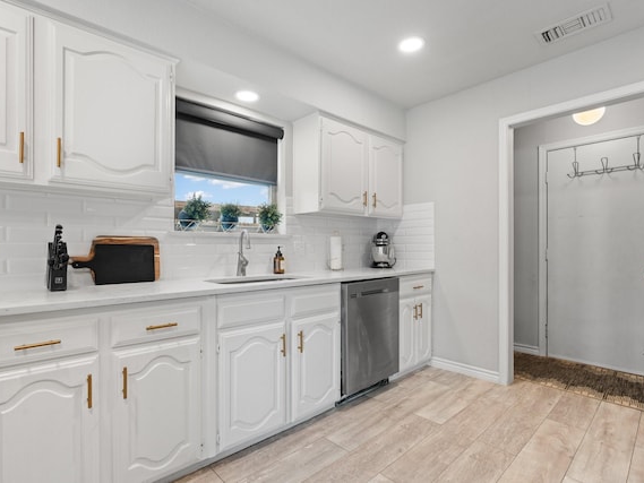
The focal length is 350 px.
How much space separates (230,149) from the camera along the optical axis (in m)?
2.64

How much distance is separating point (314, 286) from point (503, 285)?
5.50 feet

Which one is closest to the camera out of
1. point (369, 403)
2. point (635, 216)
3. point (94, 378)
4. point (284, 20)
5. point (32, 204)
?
point (94, 378)

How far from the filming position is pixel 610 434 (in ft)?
7.00

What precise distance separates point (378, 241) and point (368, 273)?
69cm

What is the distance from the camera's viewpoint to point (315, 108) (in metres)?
2.68

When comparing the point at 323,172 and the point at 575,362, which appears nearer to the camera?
the point at 323,172

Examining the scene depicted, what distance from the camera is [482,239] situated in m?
3.06

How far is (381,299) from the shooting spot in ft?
8.86

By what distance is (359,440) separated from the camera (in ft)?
6.74

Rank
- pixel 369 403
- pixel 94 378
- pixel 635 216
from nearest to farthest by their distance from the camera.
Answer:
pixel 94 378 < pixel 369 403 < pixel 635 216

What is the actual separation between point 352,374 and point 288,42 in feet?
7.62

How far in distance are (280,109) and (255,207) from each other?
2.59 feet

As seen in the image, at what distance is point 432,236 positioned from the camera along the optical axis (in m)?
3.39

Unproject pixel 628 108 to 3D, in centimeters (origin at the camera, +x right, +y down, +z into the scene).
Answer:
(271, -118, 317)

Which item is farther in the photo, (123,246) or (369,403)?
(369,403)

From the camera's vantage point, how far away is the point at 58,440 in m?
1.33

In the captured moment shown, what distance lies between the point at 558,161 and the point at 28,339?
427cm

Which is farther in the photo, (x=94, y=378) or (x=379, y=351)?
(x=379, y=351)

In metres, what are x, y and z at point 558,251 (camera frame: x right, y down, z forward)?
(2.35, 0.10, 3.55)

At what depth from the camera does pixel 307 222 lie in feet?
10.1

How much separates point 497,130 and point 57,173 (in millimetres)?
3081

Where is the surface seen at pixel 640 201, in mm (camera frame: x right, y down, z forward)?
(2748, -341, 3104)
